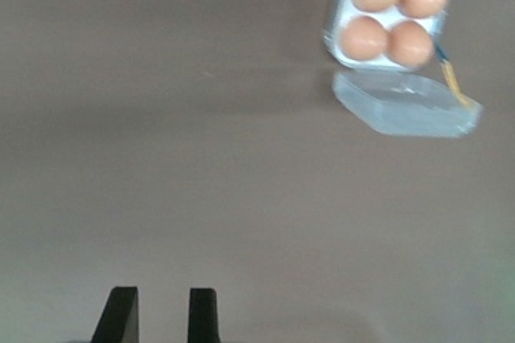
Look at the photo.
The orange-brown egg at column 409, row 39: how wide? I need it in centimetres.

Around 3.9 cm across.

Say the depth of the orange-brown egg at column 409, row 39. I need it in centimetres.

49.9 cm, roughly.

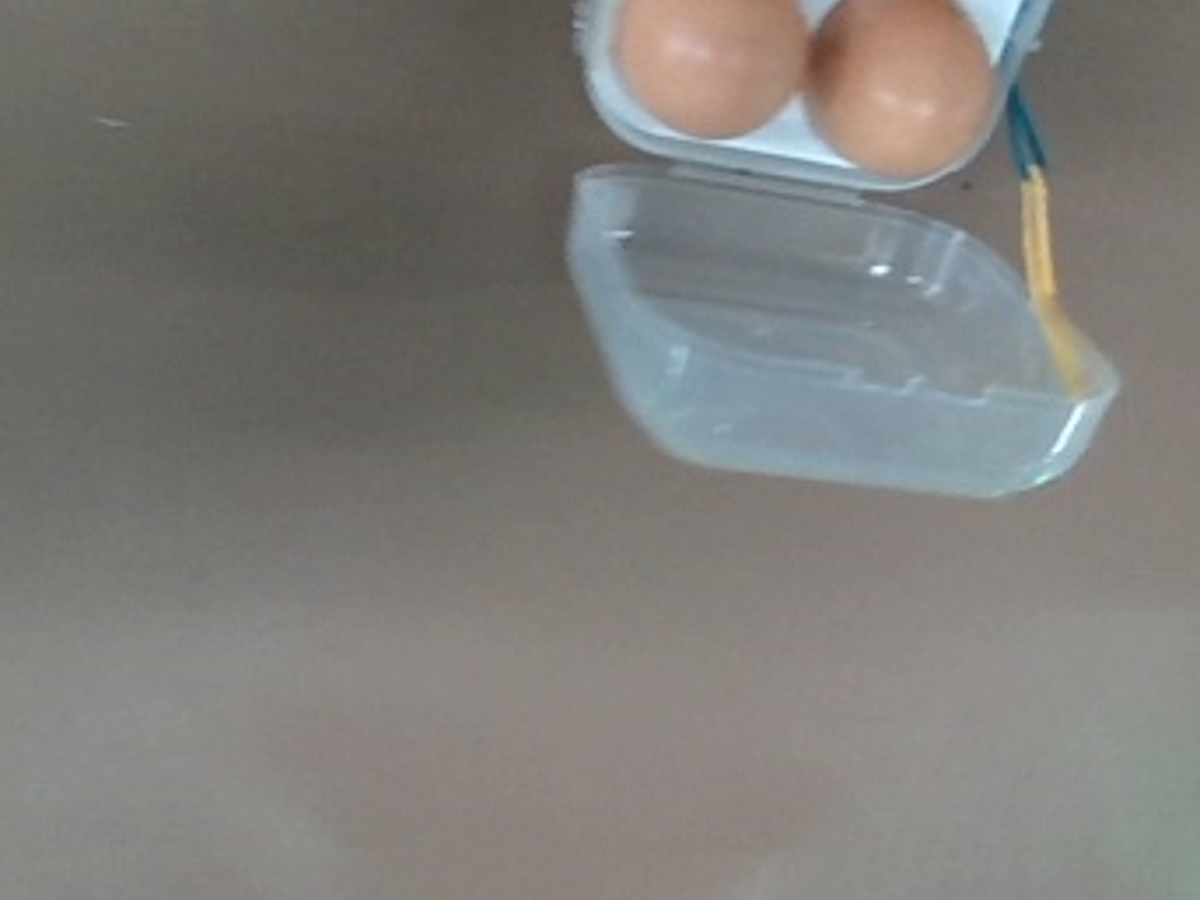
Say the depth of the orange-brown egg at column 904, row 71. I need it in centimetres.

29.6 cm, roughly.

